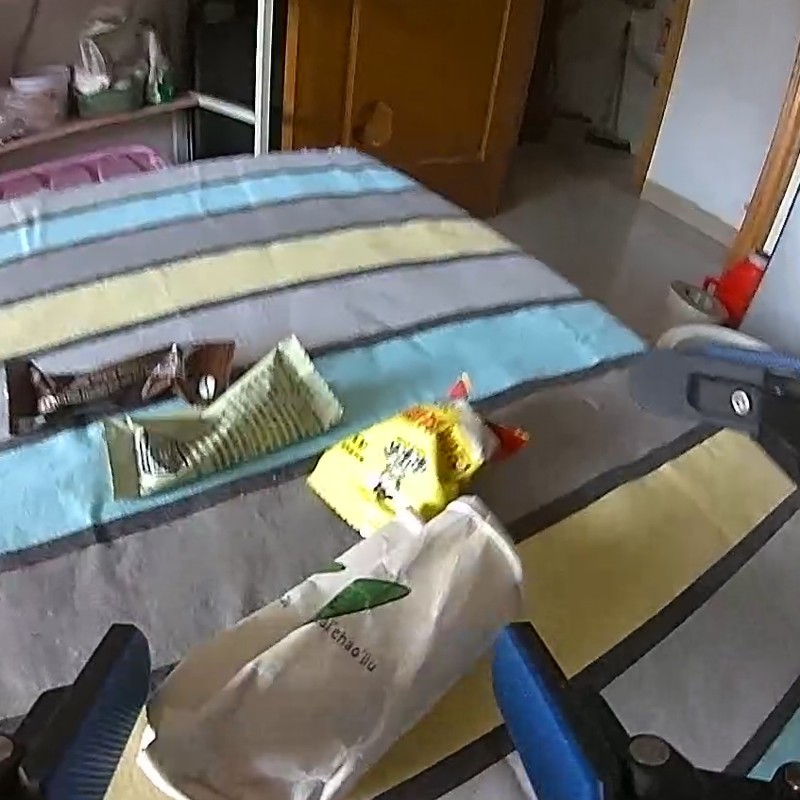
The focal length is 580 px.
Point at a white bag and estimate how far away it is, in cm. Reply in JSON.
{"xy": [341, 671], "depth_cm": 10.3}
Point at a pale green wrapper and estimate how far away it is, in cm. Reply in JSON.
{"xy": [223, 434], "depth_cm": 17.6}
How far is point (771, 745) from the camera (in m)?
0.119
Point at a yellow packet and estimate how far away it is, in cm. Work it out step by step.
Location: (402, 463)
Edge pixels: (327, 507), (487, 429)
Apparent span = √((487 − 327)² + (507 − 429)²) = 178 px
True span ≈ 5.2 cm
Distance = focal length × true span ÷ apparent span = 580 × 5.2 ÷ 178 = 16.9 cm
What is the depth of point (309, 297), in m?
0.253
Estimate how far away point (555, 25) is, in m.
2.083
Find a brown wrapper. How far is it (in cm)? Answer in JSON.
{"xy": [119, 387], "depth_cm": 19.2}
